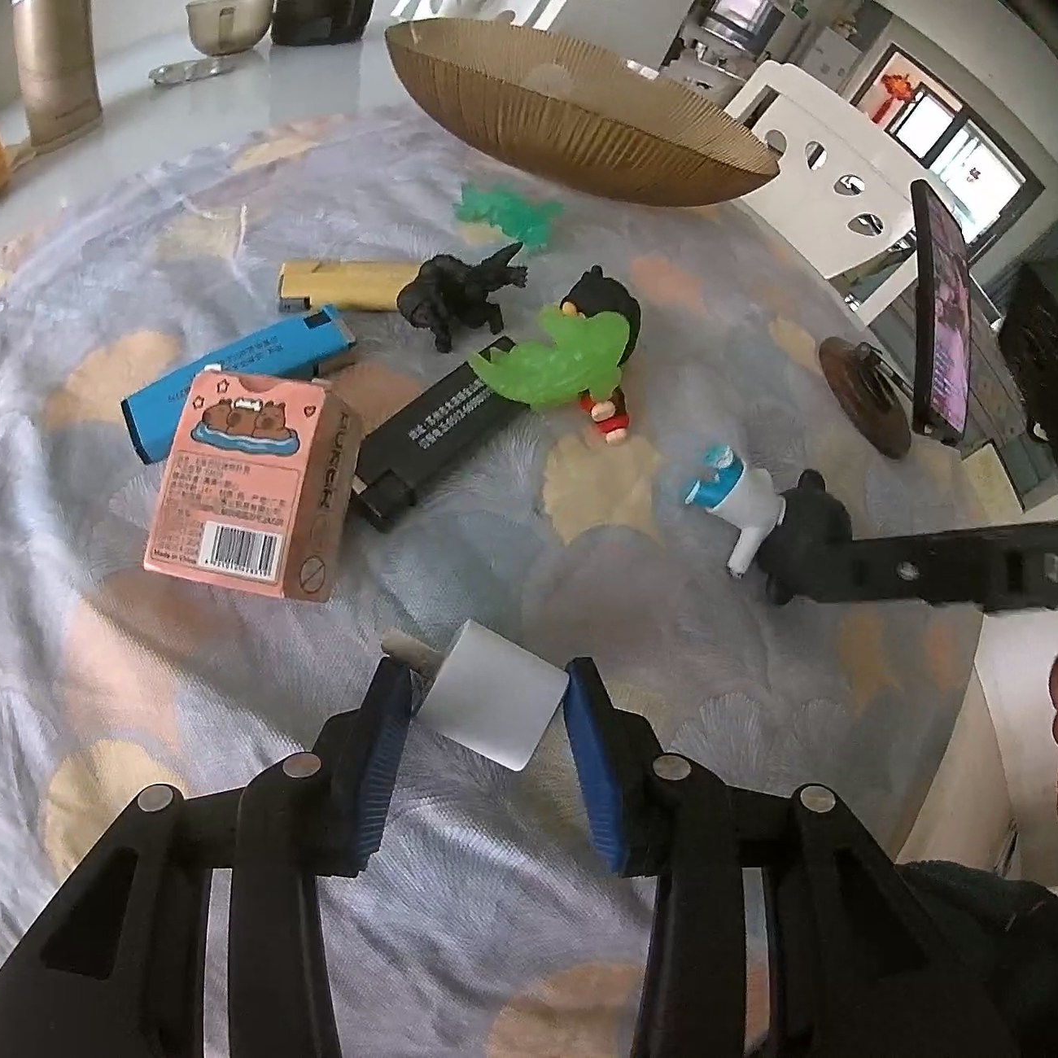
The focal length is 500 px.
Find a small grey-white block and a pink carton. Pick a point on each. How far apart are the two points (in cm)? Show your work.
Small grey-white block: pixel (491, 706), depth ~ 10.6 cm
Pink carton: pixel (246, 481), depth ~ 11.3 cm
Gap across the image ~ 7.9 cm
Depth gap = 11.3 - 10.6 = 0.7 cm
Total distance = sqrt(gap across the image**2 + depth gap**2) = sqrt(7.9**2 + 0.7**2) = 7.9 cm
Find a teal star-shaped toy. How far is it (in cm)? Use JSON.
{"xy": [506, 207], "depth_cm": 19.5}
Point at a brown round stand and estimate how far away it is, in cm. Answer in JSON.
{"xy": [856, 402], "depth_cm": 22.8}
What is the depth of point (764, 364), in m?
0.22
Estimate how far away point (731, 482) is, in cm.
14.8
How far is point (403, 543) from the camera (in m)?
0.14
